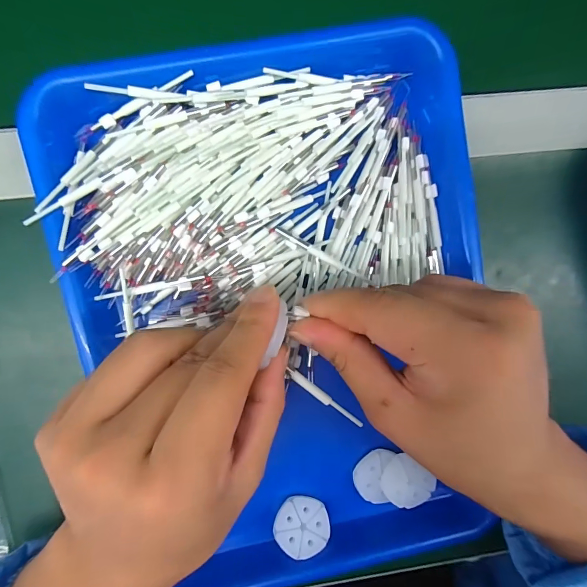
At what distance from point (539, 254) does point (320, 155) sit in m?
0.17

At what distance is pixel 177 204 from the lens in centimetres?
22.2

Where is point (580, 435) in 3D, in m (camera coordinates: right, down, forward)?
(0.180, 0.090, 0.237)

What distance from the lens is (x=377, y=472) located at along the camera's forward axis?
256 mm

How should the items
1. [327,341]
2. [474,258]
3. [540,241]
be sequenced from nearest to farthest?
[327,341] → [474,258] → [540,241]

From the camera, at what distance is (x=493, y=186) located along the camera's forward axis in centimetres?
27.7

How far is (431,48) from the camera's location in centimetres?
23.5

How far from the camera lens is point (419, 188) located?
24.9cm

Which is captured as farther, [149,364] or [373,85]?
[373,85]

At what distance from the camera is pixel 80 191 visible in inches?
8.33

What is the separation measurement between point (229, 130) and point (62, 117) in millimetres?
94

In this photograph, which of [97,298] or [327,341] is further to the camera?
[97,298]

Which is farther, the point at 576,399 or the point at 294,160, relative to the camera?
the point at 576,399

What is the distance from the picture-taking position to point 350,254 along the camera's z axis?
0.25 meters

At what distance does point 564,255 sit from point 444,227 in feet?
0.34

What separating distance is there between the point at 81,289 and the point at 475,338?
20.4 centimetres

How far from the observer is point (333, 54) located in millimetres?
240

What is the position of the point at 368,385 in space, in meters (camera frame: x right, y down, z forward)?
(0.034, 0.043, 0.171)

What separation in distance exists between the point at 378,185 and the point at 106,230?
16.6 centimetres

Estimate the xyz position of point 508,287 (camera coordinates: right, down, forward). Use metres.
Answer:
(0.155, -0.003, 0.280)

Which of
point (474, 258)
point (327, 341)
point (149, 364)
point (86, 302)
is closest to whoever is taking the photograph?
point (149, 364)

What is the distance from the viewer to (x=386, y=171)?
0.828ft

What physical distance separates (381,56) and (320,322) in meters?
0.17
